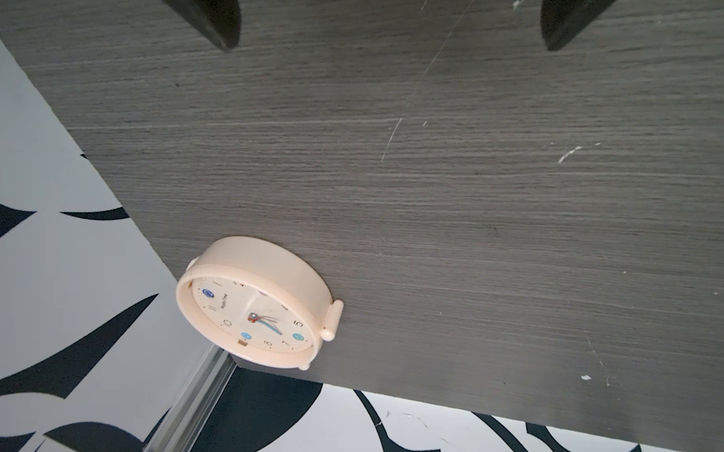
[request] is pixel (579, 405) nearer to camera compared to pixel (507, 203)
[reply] No
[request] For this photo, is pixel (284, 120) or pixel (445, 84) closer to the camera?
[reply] pixel (445, 84)
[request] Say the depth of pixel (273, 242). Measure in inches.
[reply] 9.8
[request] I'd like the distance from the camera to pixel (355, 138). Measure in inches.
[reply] 6.8
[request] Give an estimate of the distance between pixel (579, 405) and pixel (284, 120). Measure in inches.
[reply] 14.2
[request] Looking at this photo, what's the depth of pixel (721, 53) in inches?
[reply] 4.3
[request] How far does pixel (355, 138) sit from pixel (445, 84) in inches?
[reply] 2.2
